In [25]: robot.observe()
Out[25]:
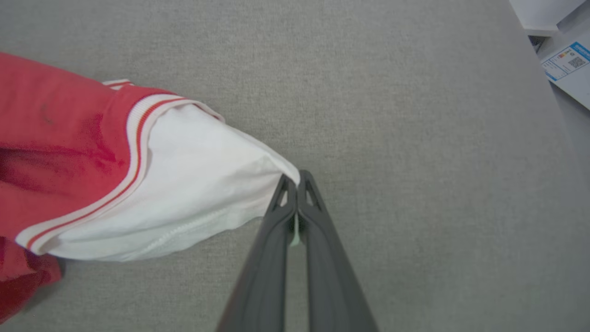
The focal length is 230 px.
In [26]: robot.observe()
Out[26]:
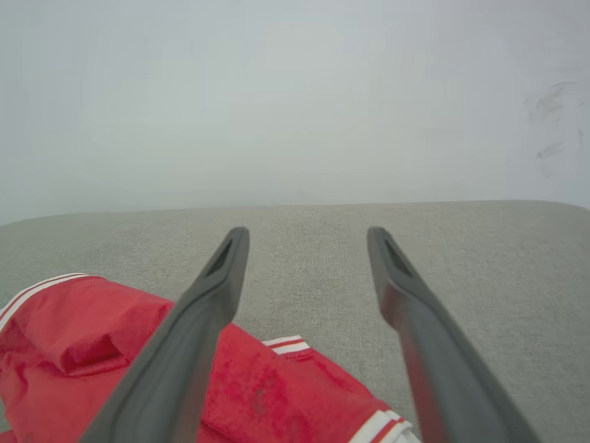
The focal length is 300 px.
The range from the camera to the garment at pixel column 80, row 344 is 19.7 centimetres.
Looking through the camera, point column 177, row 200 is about 71.8 centimetres away.
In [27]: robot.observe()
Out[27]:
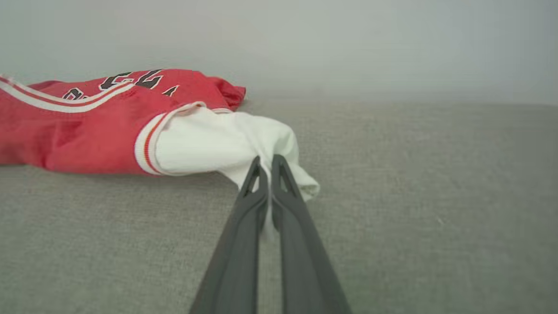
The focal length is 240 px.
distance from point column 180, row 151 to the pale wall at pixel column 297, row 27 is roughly 26.5 centimetres
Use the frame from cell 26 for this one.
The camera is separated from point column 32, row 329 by 22.2 centimetres.
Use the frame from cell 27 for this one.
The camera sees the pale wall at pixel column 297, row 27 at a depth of 31.4 centimetres.
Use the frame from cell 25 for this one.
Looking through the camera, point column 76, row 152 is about 14.7 centimetres away.
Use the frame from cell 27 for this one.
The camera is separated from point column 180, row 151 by 13.3 centimetres.
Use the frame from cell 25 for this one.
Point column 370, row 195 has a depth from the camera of 17.4 centimetres.
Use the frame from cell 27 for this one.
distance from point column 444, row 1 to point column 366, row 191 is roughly 27.4 centimetres
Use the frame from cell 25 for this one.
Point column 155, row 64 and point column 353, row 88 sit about 17.5 centimetres from each other.
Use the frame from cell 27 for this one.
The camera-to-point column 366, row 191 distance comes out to 17.7 centimetres.
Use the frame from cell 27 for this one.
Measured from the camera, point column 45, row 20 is 32.3 centimetres away.
